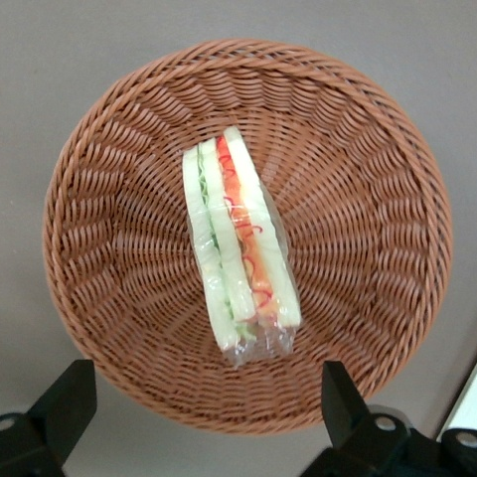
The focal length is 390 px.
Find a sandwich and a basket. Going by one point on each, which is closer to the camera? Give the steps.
Sandwich: pixel (236, 242), depth ≈ 22.8 cm
Basket: pixel (377, 248), depth ≈ 31.1 cm
Depths: 22.8 < 31.1
Closer: sandwich
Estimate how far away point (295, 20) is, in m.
0.288
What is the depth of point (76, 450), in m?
0.388
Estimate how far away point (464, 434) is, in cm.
9.7
